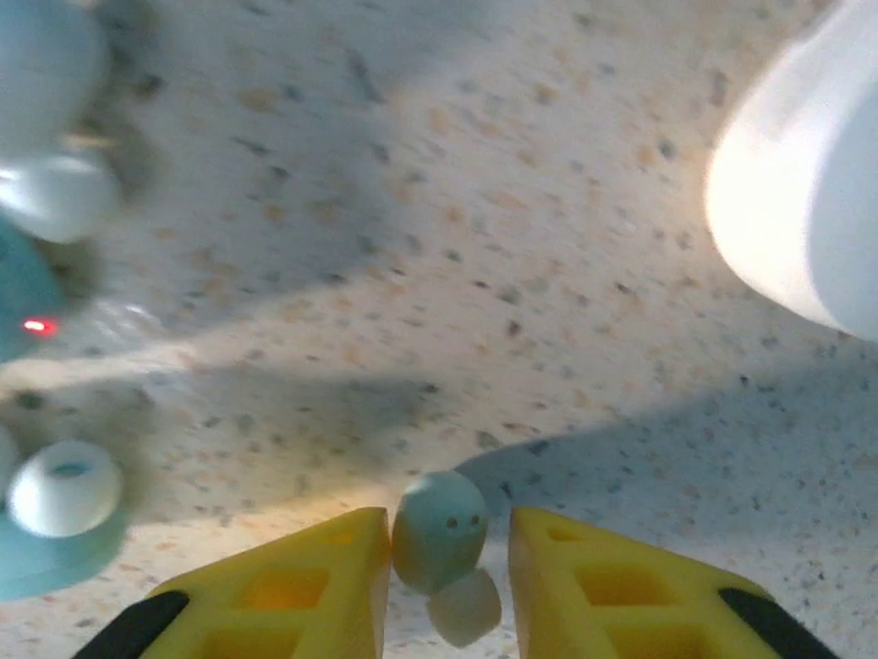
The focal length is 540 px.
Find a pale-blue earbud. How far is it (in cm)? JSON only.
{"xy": [436, 525], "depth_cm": 8.5}
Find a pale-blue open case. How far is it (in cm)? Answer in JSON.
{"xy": [34, 556], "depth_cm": 7.2}
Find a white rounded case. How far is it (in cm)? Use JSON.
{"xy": [810, 206], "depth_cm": 6.1}
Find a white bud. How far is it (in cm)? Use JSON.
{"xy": [62, 486], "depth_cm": 7.1}
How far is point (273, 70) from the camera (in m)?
0.067
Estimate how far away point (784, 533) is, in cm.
11.7
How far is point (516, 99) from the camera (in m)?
0.073
